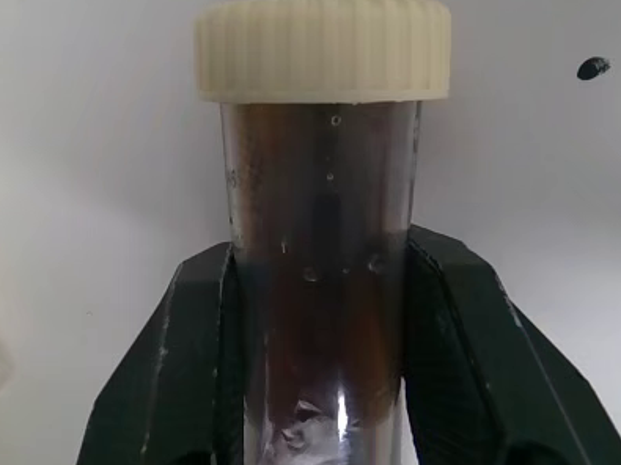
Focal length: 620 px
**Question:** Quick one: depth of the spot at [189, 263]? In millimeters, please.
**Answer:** Roughly 86 mm from the viewpoint.

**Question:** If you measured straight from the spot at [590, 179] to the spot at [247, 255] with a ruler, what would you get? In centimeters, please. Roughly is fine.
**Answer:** Around 5 cm.

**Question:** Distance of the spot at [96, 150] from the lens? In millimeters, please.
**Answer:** 102 mm or so.

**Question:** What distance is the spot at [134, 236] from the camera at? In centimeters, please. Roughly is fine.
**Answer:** The camera is 11 cm from the spot at [134, 236].

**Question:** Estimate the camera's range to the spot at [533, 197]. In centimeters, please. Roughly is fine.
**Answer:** Around 10 cm.

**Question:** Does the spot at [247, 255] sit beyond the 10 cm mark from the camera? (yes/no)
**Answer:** No.

